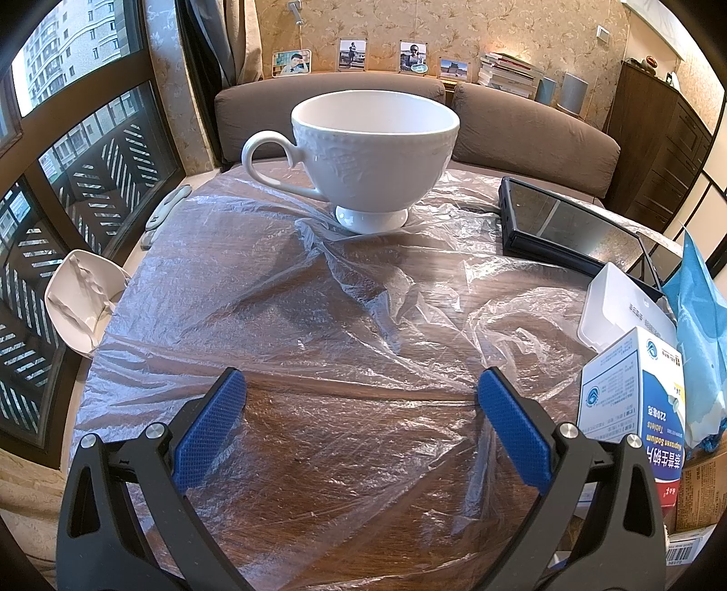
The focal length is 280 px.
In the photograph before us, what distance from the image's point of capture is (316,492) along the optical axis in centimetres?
8.5

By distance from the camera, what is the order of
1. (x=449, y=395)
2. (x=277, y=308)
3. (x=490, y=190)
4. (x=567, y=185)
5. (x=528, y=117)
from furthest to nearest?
(x=567, y=185) > (x=528, y=117) > (x=490, y=190) > (x=277, y=308) > (x=449, y=395)

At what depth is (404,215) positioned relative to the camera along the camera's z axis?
0.165 metres

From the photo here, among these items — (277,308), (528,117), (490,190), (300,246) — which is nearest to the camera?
(277,308)

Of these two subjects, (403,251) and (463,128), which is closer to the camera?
(403,251)

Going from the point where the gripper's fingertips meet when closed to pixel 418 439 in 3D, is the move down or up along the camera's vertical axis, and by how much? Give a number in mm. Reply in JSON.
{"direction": "down", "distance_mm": 20}

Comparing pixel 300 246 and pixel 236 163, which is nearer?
pixel 300 246

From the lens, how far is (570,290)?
0.137m

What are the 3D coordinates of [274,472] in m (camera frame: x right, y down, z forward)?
(-0.033, 0.067, 0.088)

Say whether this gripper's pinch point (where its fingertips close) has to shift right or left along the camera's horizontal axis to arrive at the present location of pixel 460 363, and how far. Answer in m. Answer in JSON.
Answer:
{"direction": "right", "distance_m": 0.044}

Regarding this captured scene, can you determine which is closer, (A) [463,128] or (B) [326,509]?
(B) [326,509]

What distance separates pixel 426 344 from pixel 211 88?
1.276 meters

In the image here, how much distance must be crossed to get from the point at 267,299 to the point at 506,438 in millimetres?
121

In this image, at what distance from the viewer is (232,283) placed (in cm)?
14.0

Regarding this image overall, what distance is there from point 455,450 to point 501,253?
11.4cm

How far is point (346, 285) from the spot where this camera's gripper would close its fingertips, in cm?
4.2

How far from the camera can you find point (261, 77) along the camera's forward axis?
2.881ft

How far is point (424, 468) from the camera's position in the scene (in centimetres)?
9.0

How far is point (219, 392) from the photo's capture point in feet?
0.278

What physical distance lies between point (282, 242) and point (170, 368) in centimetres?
9.4

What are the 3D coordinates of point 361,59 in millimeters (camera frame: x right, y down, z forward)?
(2, -1008, 869)

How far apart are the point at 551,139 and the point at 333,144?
4.101 ft

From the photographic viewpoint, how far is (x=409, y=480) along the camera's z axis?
87 mm

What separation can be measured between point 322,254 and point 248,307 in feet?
0.159

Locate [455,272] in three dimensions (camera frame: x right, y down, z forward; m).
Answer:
(0.051, -0.013, 0.143)

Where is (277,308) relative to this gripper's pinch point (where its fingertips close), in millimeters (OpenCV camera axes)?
(-40, -30, 1)

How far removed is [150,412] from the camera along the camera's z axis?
97 mm
